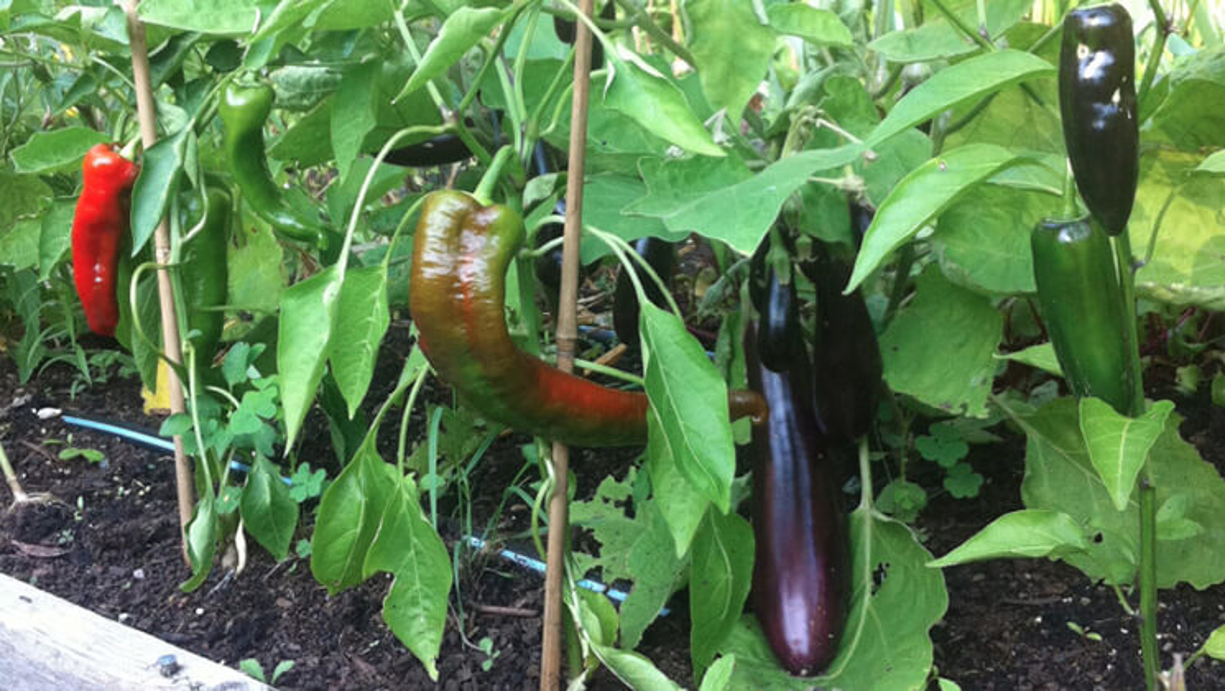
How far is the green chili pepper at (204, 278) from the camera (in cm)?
122.3
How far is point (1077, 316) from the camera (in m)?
0.768
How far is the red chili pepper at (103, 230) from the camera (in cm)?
118.4
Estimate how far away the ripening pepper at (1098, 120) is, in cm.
67.6
